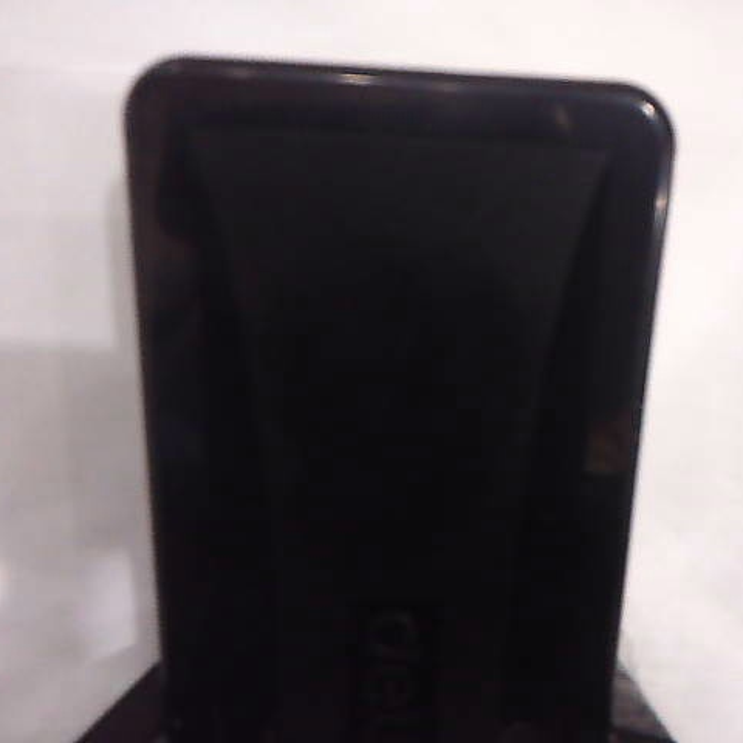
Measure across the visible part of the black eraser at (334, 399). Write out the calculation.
True size ≈ 4.9 cm
Edges: (143, 399), (644, 399)
Apparent size = 644 - 143 = 501 px
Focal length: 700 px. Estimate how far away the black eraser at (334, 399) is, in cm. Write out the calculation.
Depth = focal length * true size / apparent size = 700 * 4.9 / 501 = 6.8 cm
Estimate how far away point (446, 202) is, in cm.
6.6
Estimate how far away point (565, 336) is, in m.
0.069
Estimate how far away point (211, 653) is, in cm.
7.3
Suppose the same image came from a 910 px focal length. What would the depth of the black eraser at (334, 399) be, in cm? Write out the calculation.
Depth = focal length * true size / apparent size = 910 * 4.9 / 501 = 8.9 cm
